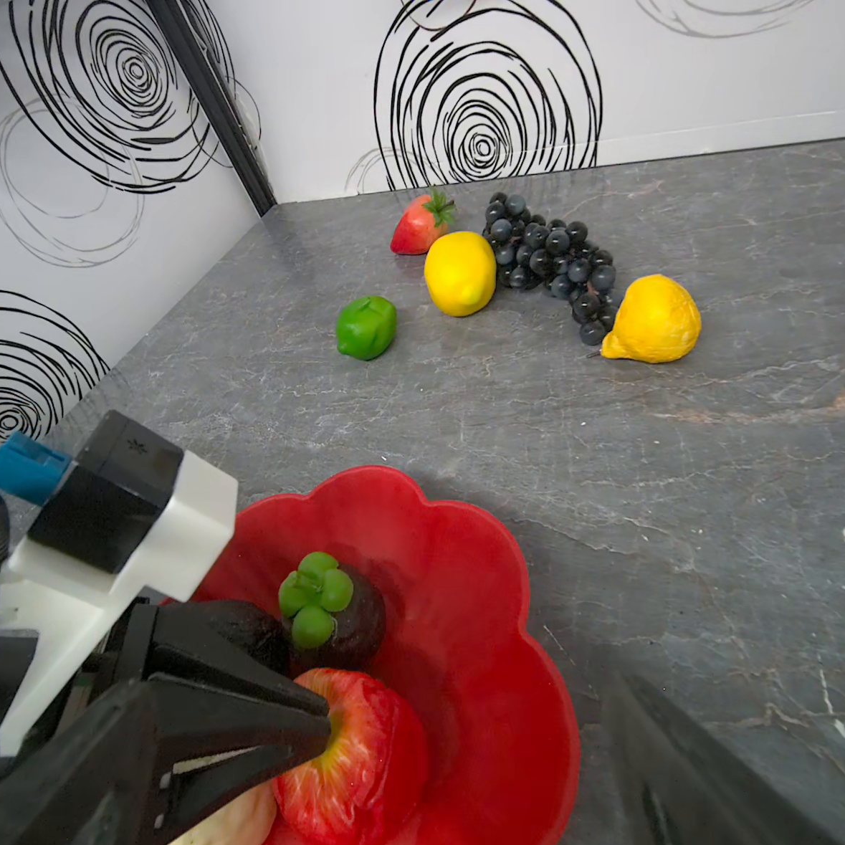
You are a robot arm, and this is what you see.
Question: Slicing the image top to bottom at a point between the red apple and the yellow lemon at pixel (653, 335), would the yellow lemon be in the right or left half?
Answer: Right

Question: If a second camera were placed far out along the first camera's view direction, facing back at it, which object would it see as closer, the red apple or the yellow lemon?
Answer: The yellow lemon

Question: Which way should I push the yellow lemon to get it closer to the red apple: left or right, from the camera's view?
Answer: Left

